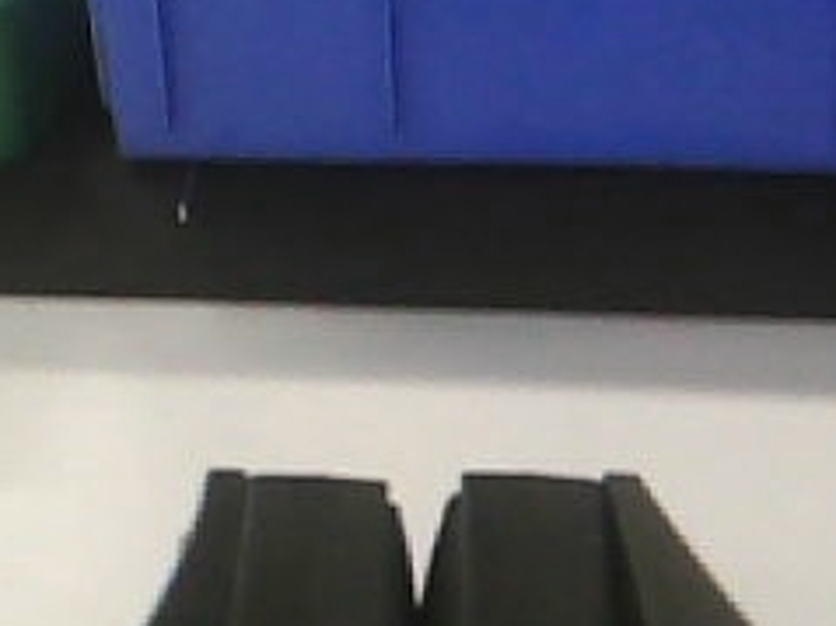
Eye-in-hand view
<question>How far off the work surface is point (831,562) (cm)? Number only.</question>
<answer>0.0</answer>
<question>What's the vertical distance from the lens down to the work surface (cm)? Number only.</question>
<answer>30.6</answer>
